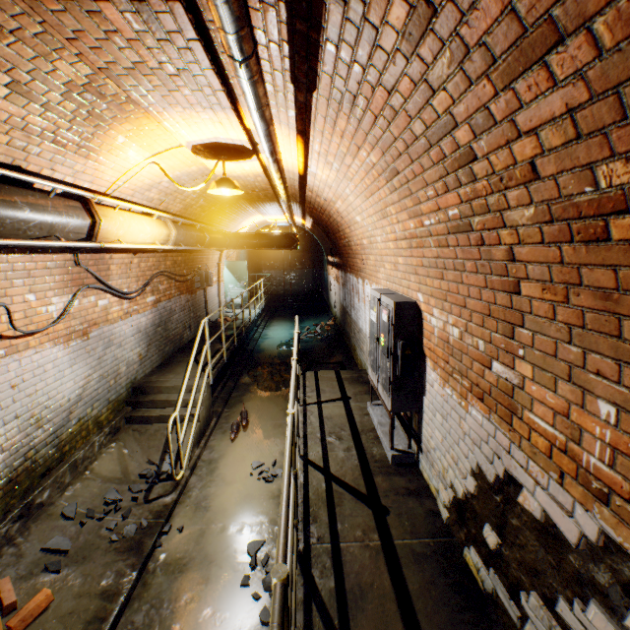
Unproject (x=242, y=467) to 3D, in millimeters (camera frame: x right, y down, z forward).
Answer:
(-1189, 2499, 5176)

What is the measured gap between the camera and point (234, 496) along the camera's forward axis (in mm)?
4551

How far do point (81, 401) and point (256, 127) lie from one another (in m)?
4.67

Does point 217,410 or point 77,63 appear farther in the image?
point 217,410

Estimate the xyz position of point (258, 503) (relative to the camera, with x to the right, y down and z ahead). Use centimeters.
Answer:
(-79, 264, 442)

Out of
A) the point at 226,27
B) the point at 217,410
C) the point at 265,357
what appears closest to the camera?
the point at 226,27

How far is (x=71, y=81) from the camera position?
2.43 meters

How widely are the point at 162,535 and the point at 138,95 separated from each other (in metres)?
4.78

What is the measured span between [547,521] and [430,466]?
5.53ft

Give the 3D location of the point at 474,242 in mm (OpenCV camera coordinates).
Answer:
(995, -450, 1960)

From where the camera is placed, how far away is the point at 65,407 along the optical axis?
4.32 meters

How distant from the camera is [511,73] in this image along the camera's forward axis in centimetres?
110

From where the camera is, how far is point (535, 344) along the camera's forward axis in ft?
5.42

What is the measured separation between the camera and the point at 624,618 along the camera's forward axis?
123 centimetres

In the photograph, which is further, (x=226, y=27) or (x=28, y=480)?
(x=28, y=480)

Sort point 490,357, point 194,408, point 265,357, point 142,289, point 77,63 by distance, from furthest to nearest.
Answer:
point 265,357, point 142,289, point 194,408, point 77,63, point 490,357

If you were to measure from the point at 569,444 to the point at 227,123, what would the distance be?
3.72 m

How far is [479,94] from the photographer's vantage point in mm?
1282

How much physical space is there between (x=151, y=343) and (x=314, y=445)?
4.57m

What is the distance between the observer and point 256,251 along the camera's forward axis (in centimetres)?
2011

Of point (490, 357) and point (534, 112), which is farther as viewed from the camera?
point (490, 357)

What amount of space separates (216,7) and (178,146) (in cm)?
349

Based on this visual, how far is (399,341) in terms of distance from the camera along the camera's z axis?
3426 millimetres
